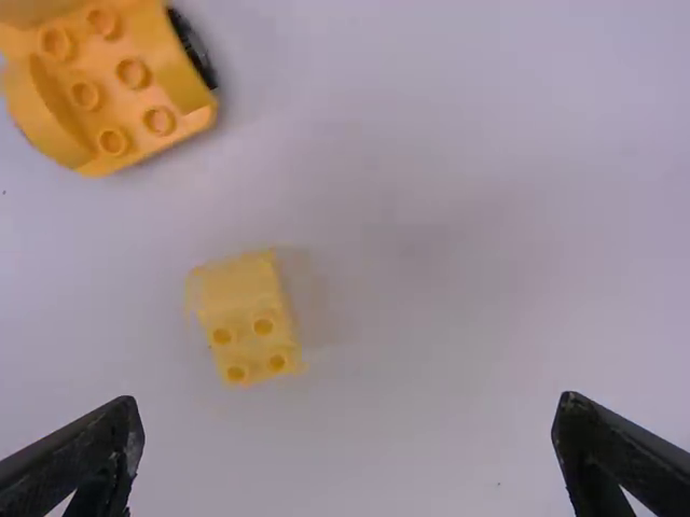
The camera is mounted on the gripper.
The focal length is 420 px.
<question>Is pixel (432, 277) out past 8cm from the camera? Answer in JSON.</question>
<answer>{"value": true}</answer>
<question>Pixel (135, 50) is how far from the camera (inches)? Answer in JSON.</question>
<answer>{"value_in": 5.1}</answer>
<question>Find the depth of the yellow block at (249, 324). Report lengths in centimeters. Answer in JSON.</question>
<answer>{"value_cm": 16.0}</answer>
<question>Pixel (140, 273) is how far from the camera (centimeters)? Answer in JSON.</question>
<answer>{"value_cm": 17.1}</answer>
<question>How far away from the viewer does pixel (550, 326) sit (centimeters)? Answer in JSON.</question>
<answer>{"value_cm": 19.4}</answer>
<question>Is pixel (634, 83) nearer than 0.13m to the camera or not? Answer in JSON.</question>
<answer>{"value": false}</answer>
